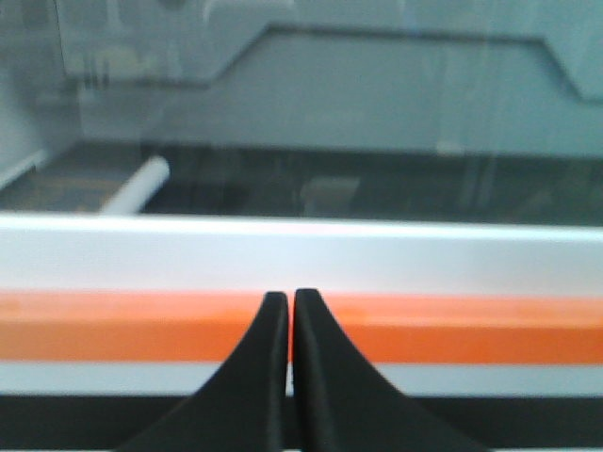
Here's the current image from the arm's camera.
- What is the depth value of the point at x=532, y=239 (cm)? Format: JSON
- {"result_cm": 22.3}
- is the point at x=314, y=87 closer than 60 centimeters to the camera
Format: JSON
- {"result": false}
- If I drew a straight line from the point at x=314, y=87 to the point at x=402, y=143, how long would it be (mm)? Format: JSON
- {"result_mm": 217}
